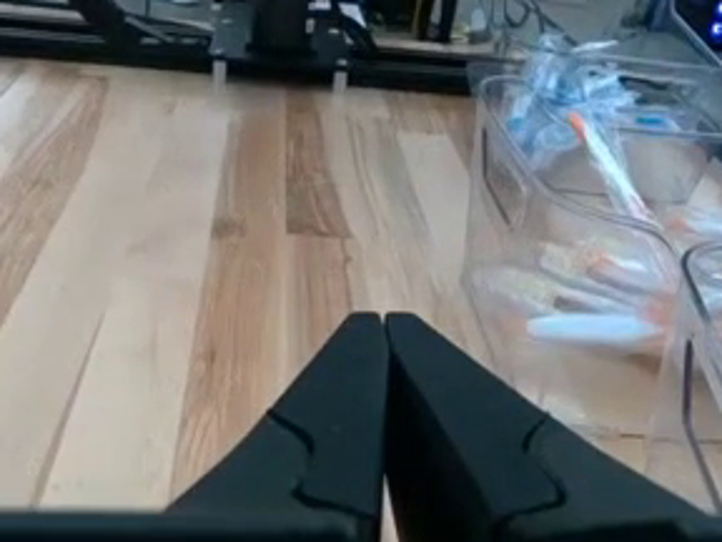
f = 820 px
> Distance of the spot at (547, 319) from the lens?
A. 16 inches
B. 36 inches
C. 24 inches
A. 16 inches
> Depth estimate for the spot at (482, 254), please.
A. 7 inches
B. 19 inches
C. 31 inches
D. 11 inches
B. 19 inches
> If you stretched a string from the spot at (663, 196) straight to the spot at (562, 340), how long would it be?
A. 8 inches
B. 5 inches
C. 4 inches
A. 8 inches
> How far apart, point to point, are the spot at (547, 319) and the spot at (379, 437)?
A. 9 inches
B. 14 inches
B. 14 inches
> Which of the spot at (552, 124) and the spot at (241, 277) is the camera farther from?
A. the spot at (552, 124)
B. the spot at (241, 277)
A. the spot at (552, 124)
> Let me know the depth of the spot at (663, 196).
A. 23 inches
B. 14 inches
A. 23 inches
